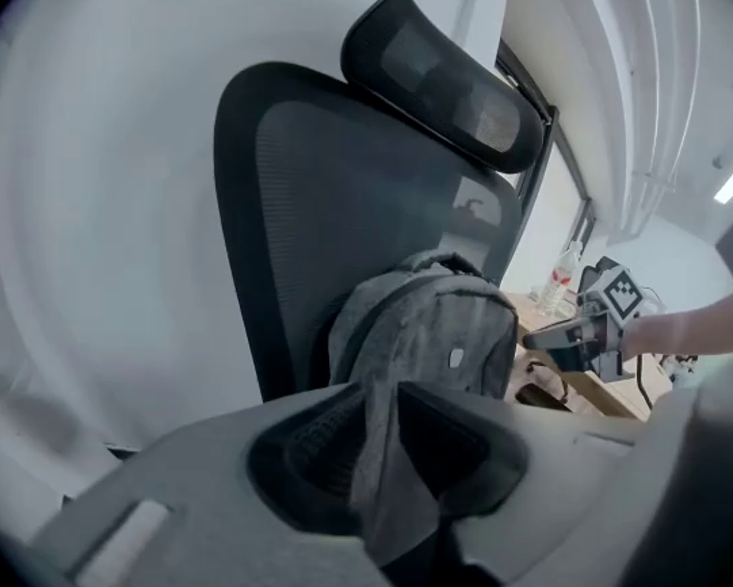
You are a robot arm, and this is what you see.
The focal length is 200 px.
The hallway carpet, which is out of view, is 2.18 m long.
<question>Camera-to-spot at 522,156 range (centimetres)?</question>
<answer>25.9 cm</answer>
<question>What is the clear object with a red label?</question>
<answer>It is a plastic bottle.</answer>
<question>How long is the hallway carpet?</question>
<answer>The hallway carpet is 2.18 m long.</answer>
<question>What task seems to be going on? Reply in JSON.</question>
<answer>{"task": "handling a bag on an office chair"}</answer>
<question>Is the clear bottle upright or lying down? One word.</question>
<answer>Upright</answer>
